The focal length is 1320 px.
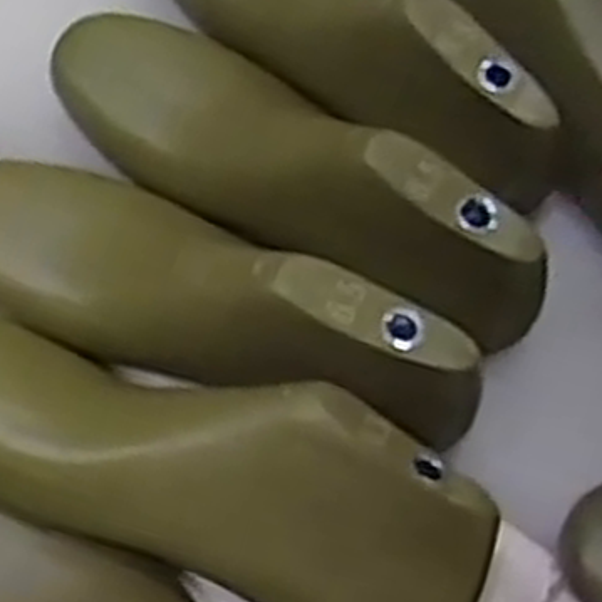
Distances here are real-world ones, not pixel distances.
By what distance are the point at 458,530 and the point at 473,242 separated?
111mm

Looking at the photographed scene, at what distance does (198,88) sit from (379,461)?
0.655 ft

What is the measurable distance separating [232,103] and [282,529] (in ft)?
0.633

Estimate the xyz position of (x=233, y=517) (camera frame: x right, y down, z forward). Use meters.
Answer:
(-0.024, 0.076, 0.471)

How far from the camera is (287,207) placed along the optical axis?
532 mm

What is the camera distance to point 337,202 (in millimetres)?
518

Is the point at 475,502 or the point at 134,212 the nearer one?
the point at 475,502

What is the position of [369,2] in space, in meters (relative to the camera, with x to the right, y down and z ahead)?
(0.029, -0.126, 0.555)

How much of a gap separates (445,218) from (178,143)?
12.7 centimetres

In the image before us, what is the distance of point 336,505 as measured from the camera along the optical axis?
469 mm

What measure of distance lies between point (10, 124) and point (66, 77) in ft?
0.300

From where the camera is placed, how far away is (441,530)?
470 mm

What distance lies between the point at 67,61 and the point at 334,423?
0.220 meters

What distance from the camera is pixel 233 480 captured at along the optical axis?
1.536 ft

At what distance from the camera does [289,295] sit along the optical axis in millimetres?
488

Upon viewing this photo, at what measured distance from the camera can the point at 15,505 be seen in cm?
49.3

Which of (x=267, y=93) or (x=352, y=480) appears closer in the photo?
(x=352, y=480)

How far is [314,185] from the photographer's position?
1.705 feet

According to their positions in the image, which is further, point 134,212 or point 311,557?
point 134,212

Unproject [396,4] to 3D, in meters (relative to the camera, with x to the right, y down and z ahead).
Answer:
(0.040, -0.124, 0.548)

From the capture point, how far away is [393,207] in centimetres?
51.1
